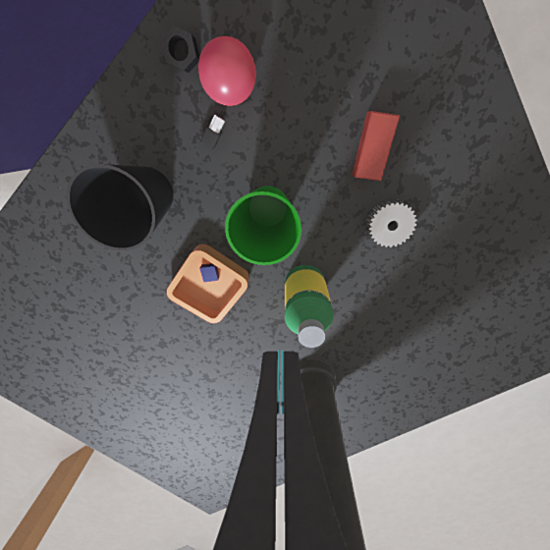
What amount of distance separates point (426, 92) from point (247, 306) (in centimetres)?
35.6

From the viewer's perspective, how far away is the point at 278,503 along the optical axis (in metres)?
2.12

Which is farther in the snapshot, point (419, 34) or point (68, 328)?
point (68, 328)

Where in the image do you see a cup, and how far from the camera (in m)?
(263, 227), 0.381 m

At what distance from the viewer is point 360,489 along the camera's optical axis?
1999mm

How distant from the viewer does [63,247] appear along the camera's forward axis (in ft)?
1.36

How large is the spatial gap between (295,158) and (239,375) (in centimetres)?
38.0

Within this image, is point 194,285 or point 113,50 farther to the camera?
point 113,50

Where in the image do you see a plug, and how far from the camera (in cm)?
(212,133), 32.8 cm

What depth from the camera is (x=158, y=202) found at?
0.31 metres

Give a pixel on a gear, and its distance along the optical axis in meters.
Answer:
(396, 228), 0.367 meters

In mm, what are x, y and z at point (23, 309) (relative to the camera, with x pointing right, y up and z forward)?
(-413, -57, 468)

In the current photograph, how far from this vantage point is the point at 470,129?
0.33 metres

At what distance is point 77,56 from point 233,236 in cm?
78.3

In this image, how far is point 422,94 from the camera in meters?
0.32

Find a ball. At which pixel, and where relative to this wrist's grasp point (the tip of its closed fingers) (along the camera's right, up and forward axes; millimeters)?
[227, 71], offset (-46, 224, 140)

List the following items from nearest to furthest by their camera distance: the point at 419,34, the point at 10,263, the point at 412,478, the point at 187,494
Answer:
the point at 419,34 → the point at 10,263 → the point at 187,494 → the point at 412,478

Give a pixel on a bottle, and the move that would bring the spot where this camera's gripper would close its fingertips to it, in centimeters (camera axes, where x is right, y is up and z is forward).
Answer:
(307, 304), offset (3.6, 0.0, 20.9)

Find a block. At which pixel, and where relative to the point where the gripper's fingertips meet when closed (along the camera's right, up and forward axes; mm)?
(374, 144), offset (109, 181, 195)

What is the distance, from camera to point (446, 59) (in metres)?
0.30

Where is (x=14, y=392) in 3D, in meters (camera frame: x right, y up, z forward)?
(-0.513, -0.231, 0.562)

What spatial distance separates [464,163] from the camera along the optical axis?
34.6cm

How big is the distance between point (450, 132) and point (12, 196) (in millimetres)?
560
